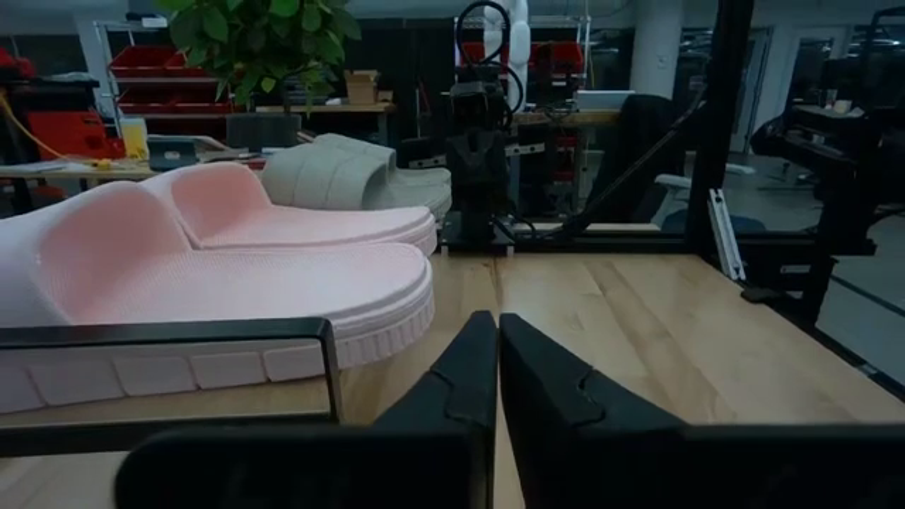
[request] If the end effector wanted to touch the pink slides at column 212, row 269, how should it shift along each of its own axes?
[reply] Left: 12.6 centimeters, down: 2.3 centimeters and forward: 10.4 centimeters.
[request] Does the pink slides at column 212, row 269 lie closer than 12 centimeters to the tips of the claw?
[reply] No.
